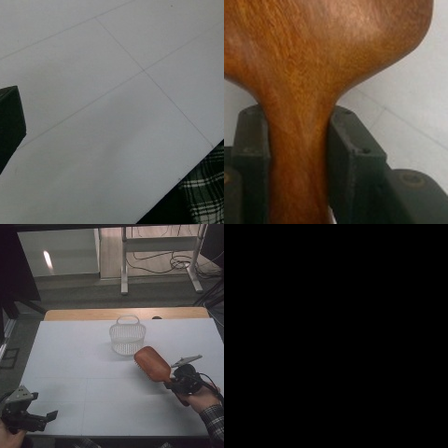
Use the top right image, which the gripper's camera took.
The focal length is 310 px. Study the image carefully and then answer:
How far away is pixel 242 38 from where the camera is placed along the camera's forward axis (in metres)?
0.078

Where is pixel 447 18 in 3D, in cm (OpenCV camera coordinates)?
(5.8, -5.0, 18.2)

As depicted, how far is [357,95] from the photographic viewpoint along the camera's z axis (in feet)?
0.537

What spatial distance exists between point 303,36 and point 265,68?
13mm

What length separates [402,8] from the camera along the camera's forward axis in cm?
8.8

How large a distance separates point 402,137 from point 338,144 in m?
0.084

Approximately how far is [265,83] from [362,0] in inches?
1.32

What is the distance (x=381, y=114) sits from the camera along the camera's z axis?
0.162 metres

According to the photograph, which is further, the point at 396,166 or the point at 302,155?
the point at 396,166

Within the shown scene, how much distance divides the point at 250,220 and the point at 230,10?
5.4cm

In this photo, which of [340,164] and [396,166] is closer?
[340,164]

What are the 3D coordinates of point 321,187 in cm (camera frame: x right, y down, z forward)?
(-0.4, 2.1, 8.7)

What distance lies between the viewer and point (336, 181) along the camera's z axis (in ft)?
0.274

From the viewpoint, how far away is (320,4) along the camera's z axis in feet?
0.267

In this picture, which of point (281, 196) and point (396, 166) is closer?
point (281, 196)

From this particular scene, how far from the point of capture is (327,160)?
9.0 centimetres

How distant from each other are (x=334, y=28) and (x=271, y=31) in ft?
0.055

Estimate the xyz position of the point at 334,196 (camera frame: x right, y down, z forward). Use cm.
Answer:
(-0.1, 2.3, 8.4)

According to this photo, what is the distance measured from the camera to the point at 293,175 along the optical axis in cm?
8.3

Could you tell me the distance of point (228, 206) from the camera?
0.188 ft

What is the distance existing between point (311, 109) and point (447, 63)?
0.112 metres
